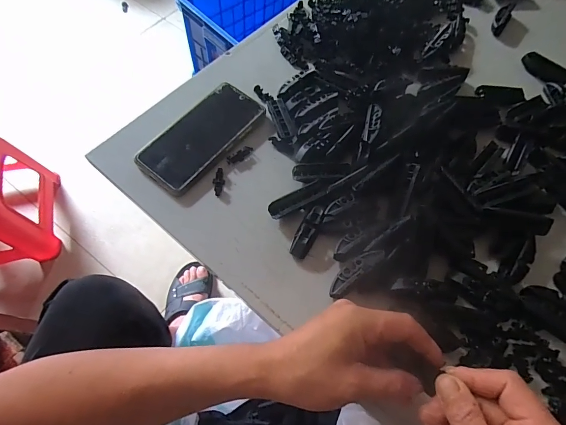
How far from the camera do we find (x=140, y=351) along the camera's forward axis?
0.28 meters

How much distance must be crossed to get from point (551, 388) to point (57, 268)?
990mm

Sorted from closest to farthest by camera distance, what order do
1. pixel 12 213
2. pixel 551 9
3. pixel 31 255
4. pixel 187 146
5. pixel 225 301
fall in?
pixel 187 146 < pixel 225 301 < pixel 551 9 < pixel 12 213 < pixel 31 255

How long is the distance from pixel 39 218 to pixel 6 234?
0.07 meters

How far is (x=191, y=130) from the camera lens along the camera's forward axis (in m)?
0.42

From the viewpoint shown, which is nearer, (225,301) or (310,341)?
(310,341)

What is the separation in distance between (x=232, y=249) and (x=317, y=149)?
158mm

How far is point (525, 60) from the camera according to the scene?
1.703ft

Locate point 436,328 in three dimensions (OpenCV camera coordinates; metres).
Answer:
(0.155, 0.118, 0.346)

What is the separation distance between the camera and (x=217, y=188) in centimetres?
40.4

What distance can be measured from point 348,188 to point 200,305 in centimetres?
29.1

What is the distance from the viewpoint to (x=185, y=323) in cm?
50.8

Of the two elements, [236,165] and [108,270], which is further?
[108,270]

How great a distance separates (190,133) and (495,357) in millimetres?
413

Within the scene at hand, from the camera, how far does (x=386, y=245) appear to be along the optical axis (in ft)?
1.20

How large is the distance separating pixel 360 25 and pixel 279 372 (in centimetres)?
47.7

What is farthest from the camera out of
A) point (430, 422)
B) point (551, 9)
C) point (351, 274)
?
point (551, 9)

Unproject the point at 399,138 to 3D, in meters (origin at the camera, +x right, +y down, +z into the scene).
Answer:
(0.141, -0.090, 0.415)

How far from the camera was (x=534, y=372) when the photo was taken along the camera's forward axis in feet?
1.12

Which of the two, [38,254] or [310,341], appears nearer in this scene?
[310,341]

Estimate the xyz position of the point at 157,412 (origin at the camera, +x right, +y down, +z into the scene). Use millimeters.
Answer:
(-103, 165, 282)

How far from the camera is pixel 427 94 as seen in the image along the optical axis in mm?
472

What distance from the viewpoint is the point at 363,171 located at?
40.4cm
